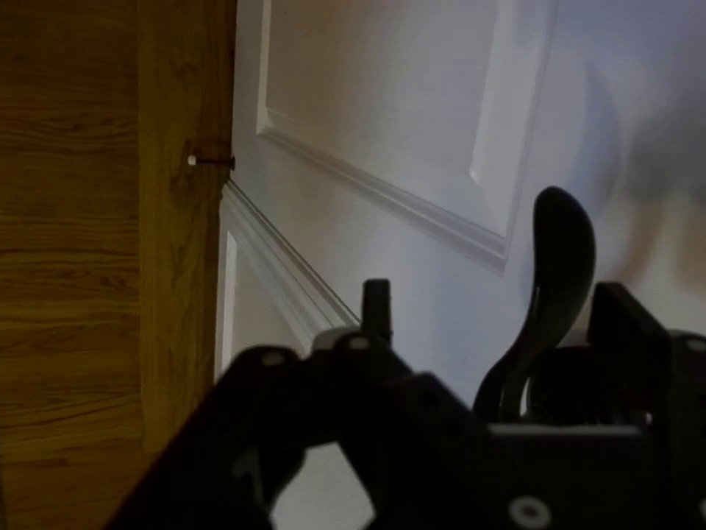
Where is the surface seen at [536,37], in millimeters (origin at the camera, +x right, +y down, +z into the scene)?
(93, -115, 267)

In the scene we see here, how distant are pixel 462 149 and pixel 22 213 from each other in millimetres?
988

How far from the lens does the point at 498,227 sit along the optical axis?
297 millimetres

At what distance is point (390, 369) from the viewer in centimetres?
10.9

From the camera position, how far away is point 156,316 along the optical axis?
1.220 metres

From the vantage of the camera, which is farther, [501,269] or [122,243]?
[122,243]

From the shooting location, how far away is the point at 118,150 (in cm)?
108.9

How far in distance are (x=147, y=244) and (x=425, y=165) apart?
91.9 cm

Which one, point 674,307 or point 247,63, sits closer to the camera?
point 674,307

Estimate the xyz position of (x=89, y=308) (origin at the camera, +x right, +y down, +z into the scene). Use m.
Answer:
(-0.536, 0.090, 1.154)

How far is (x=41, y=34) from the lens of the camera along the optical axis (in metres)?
0.986

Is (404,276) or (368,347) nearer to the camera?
(368,347)

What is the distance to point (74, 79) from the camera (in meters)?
1.025

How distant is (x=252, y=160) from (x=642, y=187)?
82.0 centimetres

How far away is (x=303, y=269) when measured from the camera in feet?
2.147

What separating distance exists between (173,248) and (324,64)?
0.716 metres

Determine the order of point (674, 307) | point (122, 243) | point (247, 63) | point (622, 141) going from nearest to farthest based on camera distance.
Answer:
point (674, 307) < point (622, 141) < point (247, 63) < point (122, 243)

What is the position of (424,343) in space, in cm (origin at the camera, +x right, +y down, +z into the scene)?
(5.0, 5.5, 37.3)

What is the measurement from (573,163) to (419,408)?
0.190 m

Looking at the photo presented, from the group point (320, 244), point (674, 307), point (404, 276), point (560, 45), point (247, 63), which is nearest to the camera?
point (674, 307)

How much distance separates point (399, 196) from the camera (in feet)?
1.367

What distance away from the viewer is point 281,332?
0.768 metres

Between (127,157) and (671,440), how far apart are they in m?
1.155
